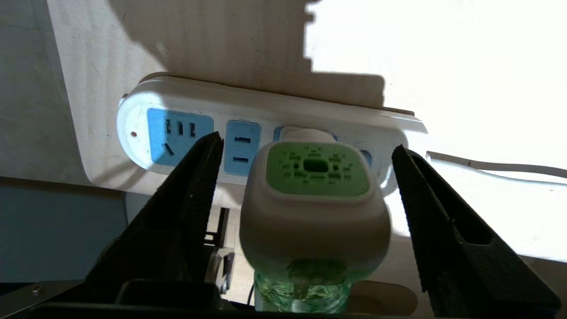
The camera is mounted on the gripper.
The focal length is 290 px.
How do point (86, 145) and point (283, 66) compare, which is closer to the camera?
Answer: point (283, 66)
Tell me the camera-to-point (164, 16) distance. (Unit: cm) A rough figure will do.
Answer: ~16 cm
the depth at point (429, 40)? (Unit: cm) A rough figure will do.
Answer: ~16 cm
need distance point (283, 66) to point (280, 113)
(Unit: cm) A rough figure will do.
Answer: ~3 cm
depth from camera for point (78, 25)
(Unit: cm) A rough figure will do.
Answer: ~17 cm
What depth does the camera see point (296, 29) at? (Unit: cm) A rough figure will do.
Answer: ~16 cm
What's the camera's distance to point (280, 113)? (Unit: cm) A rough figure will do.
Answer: ~16 cm
